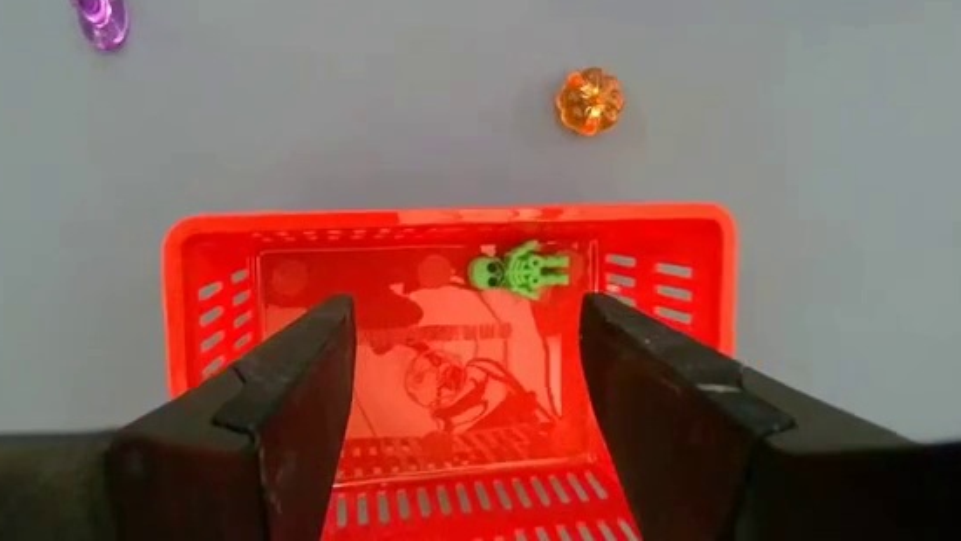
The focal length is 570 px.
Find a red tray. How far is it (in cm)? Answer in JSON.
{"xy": [449, 341], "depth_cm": 20.4}
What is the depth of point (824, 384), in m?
0.233
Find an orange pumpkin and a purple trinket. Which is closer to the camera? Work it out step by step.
Orange pumpkin: pixel (592, 98), depth ≈ 20.2 cm
Purple trinket: pixel (98, 13), depth ≈ 17.8 cm
Depths: 17.8 < 20.2
Closer to the camera: purple trinket
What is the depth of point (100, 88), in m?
0.185
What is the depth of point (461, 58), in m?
0.204
